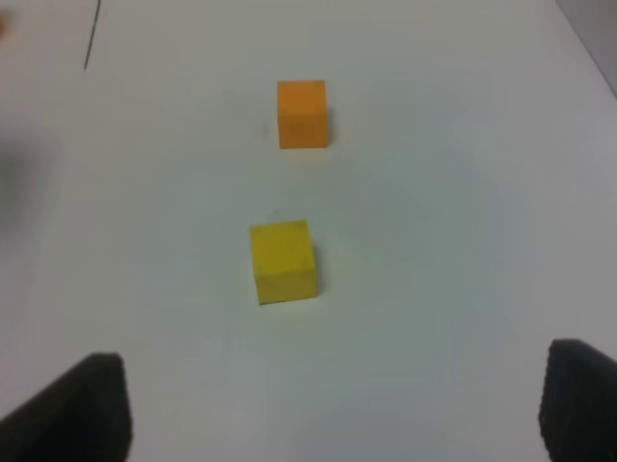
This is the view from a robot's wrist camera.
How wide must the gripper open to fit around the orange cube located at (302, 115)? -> Around 4.0 centimeters, I'd say.
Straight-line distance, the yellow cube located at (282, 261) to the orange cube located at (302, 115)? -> Roughly 14.3 centimeters in a straight line.
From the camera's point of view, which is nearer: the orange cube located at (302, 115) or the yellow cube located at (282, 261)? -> The yellow cube is the nearer one.
